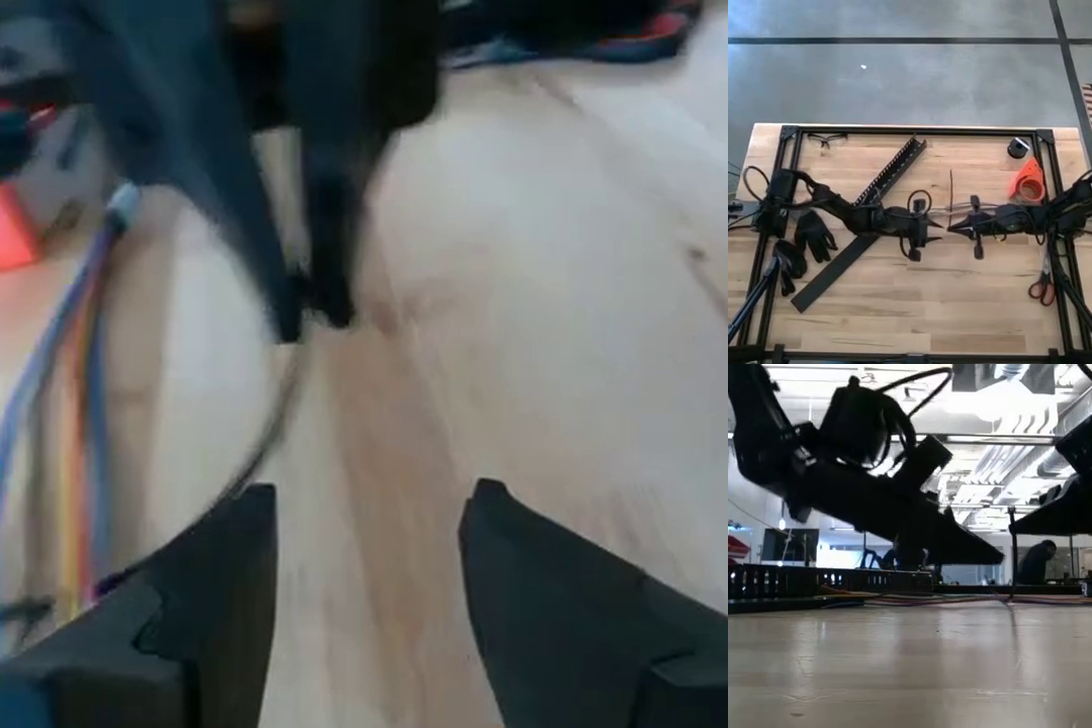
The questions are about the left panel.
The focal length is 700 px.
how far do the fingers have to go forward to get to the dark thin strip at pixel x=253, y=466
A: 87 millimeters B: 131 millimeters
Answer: A
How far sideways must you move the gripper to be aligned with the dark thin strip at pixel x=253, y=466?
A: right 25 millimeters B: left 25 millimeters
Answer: B
